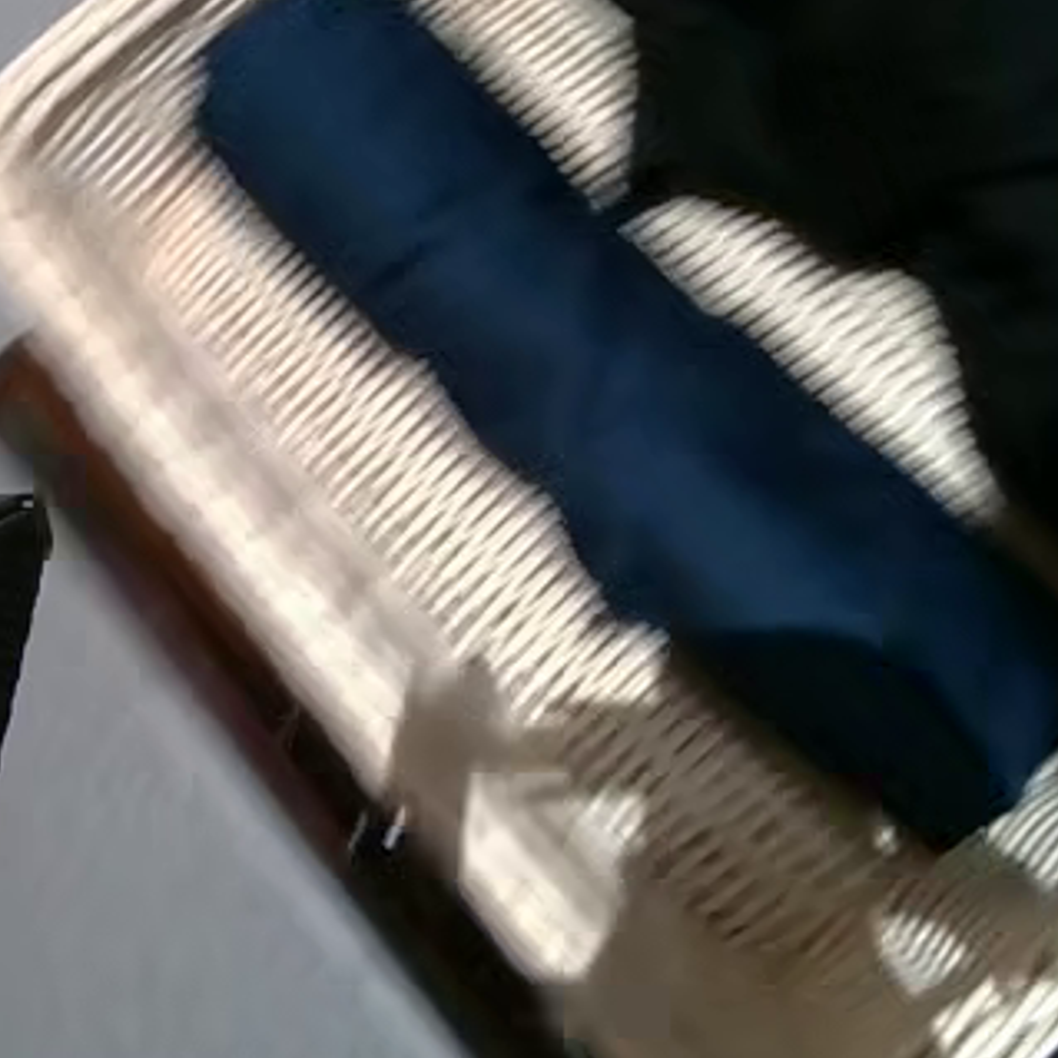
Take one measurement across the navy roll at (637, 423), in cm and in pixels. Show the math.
Actual size ≈ 24.8 cm
Edges: (214, 36), (1027, 779)
Apparent size = √((1027 − 214)² + (779 − 36)²) = 1101 px
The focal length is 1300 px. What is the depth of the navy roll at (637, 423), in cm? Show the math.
Distance = focal length × actual size ÷ apparent size = 1300 × 24.8 ÷ 1101 = 29.3 cm
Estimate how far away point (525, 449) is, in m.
0.287
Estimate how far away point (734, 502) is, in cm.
27.0
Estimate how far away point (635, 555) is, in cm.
27.6
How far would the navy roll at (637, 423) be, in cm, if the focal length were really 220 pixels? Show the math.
Distance = focal length × actual size ÷ apparent size = 220 × 24.8 ÷ 1101 = 5.0 cm
